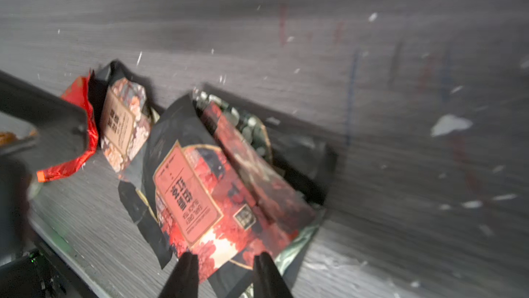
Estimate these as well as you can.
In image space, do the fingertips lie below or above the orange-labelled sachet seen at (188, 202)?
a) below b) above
a
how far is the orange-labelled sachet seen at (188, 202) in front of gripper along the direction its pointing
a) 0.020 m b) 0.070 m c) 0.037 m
c
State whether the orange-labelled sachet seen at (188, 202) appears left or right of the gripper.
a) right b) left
b
